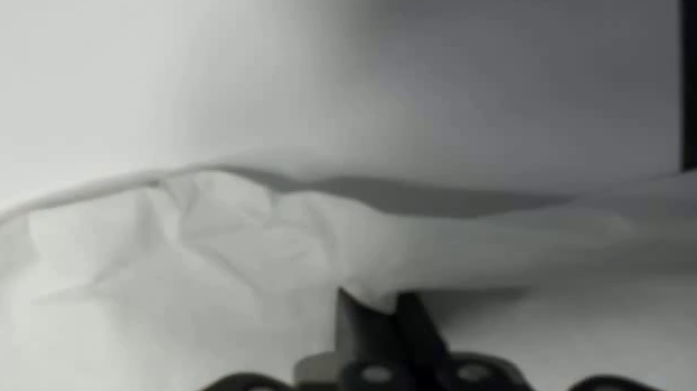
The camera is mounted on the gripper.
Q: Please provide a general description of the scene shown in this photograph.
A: A gripper reaches in from the bottom of the view, with its jaws at the edge of a thin, creased, pale sheet. The sheet extends across the view from left to right, and the plain background shades from bright on the left to darker grey on the right.
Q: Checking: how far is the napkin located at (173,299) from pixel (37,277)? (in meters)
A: ~0.030 m
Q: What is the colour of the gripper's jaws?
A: Black.
